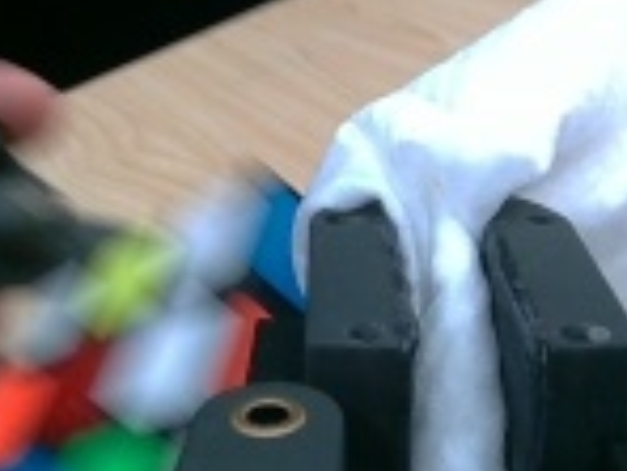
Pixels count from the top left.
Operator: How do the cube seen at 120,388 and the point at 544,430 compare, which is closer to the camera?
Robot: the point at 544,430
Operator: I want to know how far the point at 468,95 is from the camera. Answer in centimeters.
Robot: 10.1 cm
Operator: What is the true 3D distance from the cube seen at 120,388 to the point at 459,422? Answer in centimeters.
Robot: 4.8 cm
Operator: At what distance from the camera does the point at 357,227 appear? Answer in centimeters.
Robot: 9.0 cm
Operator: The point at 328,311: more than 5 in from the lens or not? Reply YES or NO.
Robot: NO
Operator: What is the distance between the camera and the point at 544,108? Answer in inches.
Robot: 3.9 in
